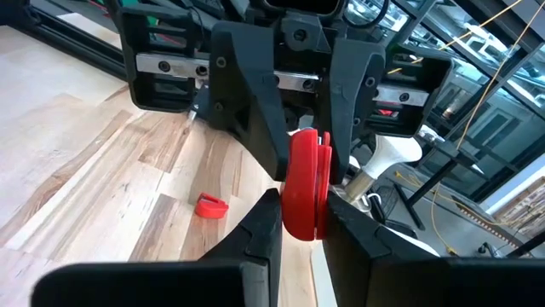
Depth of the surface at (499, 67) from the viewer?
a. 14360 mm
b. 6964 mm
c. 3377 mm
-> c
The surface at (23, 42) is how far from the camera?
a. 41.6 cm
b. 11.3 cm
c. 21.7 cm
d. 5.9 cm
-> a
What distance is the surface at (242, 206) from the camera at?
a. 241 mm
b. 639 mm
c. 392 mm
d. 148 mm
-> c
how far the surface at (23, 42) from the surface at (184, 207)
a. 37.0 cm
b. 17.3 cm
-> a
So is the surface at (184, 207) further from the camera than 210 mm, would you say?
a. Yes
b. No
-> a
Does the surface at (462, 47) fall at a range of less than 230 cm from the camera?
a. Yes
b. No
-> b
